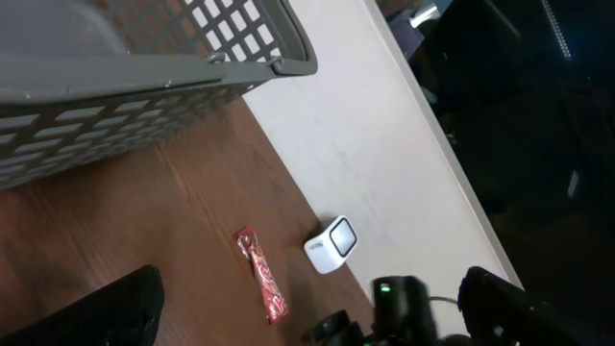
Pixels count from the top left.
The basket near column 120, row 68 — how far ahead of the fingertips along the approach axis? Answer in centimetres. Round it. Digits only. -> 6
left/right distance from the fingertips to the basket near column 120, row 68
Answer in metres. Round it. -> left 0.07
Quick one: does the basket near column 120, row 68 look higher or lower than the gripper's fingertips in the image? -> higher
